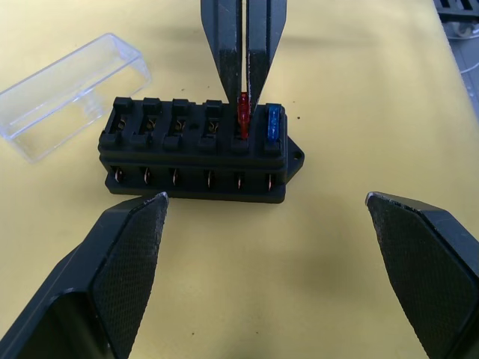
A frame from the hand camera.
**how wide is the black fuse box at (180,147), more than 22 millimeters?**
yes

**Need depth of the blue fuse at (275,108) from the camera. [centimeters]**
approximately 13.6 centimeters

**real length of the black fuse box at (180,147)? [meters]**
approximately 0.100 meters

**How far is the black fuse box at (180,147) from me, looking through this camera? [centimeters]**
approximately 13.4 centimeters

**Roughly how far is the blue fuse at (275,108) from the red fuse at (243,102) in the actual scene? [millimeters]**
approximately 16 millimeters

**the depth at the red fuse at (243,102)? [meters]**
approximately 0.129 meters

